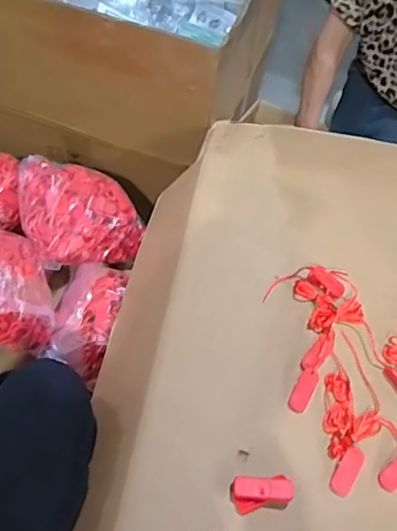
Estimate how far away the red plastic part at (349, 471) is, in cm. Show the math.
Endpoints: (357, 446), (336, 495)
Real size ≈ 5.6 cm
Apparent size = sqrt((357 - 336)^2 + (495 - 446)^2) = 53 px
Focal length ≈ 540 px
Distance = focal length * real size / apparent size = 540 * 5.6 / 53 = 57.1 cm
